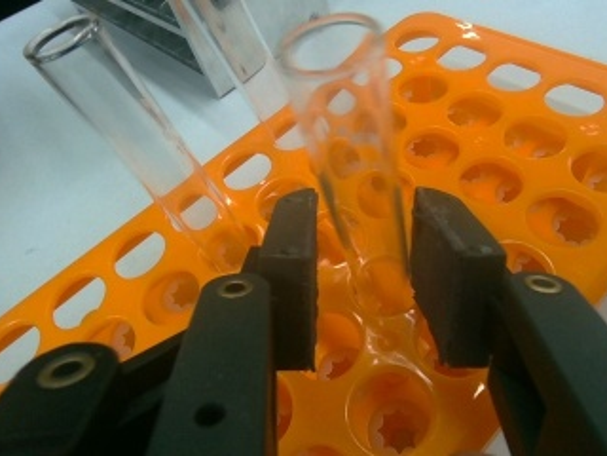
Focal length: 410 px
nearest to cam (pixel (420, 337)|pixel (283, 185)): pixel (420, 337)
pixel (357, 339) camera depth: 10.3 cm
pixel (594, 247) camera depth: 9.8 cm
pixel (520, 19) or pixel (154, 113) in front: pixel (154, 113)
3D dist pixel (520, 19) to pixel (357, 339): 23.1 cm
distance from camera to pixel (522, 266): 10.5 cm
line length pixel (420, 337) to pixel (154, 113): 8.0 cm
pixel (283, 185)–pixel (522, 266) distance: 7.8 cm
